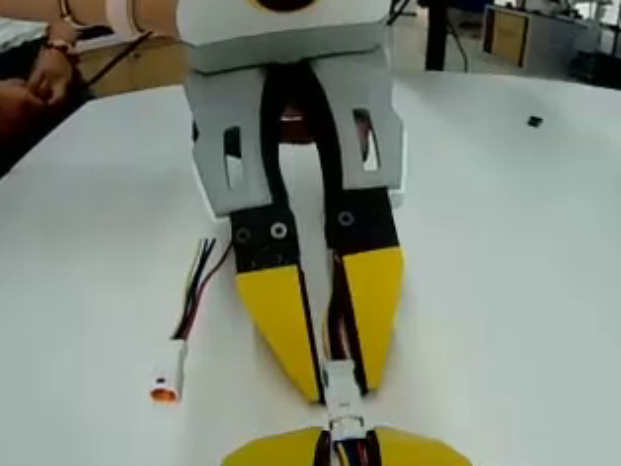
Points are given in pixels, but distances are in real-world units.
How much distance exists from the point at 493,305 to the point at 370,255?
0.07 metres

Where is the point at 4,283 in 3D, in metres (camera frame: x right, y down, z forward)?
(-0.181, 0.028, 0.196)

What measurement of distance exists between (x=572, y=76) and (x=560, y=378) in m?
5.39

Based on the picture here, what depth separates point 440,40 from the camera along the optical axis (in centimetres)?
66.1

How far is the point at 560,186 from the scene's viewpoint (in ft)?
0.88

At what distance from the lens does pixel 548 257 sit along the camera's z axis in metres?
0.20

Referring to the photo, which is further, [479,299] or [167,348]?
[479,299]

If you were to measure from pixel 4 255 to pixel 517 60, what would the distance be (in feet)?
16.96

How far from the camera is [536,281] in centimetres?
18.4

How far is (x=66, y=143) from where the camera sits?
0.38m

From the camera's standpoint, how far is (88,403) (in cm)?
13.6

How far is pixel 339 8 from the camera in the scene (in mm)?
123

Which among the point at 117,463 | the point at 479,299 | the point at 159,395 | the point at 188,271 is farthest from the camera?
the point at 188,271

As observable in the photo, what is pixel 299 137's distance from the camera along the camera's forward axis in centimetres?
19.0

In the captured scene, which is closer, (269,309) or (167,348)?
(269,309)

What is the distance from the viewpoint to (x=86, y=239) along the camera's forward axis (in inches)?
9.04

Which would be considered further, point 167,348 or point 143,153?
point 143,153

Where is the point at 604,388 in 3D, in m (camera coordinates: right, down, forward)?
(0.117, 0.062, 0.128)

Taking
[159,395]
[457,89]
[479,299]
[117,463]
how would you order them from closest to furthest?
[117,463]
[159,395]
[479,299]
[457,89]

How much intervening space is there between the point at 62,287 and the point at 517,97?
52.5 cm

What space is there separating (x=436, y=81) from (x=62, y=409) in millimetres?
541

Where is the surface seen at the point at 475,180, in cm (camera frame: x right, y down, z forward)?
(11.5, -3.7, 27.4)

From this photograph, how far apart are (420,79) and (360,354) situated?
47.2 centimetres
